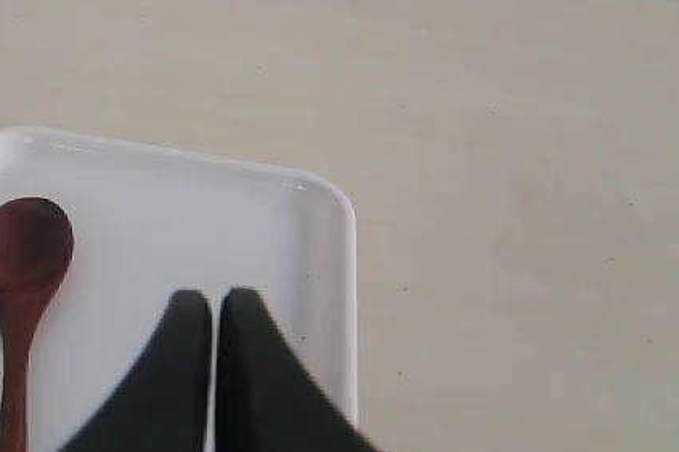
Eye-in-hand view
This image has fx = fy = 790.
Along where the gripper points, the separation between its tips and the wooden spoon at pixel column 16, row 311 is 0.17 meters.
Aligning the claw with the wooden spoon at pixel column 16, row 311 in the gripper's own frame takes 0.08 meters left and 0.11 meters down.
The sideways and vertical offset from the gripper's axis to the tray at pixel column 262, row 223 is 0.02 meters right and 0.10 meters down.
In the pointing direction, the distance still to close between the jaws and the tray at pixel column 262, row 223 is 0.25 meters.
